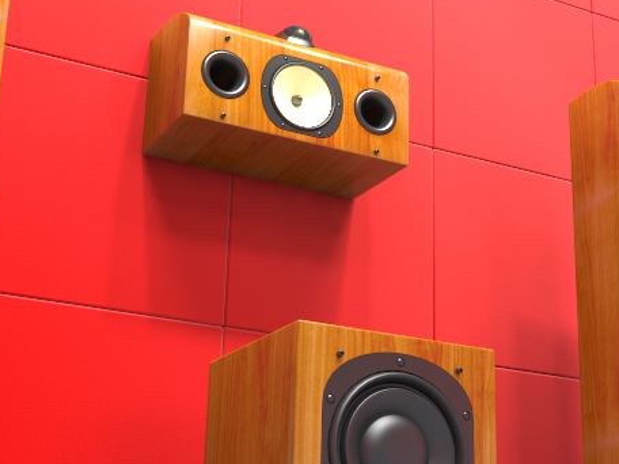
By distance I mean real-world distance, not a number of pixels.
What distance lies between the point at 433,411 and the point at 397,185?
0.94 meters

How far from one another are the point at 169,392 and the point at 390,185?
28.5 inches

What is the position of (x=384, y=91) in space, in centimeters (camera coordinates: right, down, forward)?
(16, -29, 249)

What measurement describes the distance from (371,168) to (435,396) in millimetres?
725

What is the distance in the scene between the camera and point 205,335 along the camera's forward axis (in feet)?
7.89

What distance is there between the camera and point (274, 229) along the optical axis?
255 cm

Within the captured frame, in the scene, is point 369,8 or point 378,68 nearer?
point 378,68

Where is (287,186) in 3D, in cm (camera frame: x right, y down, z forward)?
(-5, -10, 259)

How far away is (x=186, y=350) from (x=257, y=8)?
0.80 metres

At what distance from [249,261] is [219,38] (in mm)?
465

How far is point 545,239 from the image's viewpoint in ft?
9.46

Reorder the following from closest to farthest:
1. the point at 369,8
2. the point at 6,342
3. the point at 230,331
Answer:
1. the point at 6,342
2. the point at 230,331
3. the point at 369,8

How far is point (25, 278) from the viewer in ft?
7.45

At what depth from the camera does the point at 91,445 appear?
2239 millimetres

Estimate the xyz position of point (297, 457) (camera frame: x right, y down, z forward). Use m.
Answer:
(-0.02, 0.33, 1.74)

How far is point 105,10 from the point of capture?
8.23ft

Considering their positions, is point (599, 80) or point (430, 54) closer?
point (430, 54)

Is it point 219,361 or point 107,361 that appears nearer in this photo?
point 219,361

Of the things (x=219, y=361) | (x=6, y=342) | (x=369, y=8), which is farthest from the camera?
(x=369, y=8)

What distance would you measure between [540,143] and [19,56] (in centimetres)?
128

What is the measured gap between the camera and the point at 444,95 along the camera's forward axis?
9.39 ft

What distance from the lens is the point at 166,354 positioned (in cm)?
236

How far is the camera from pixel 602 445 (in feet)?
7.65
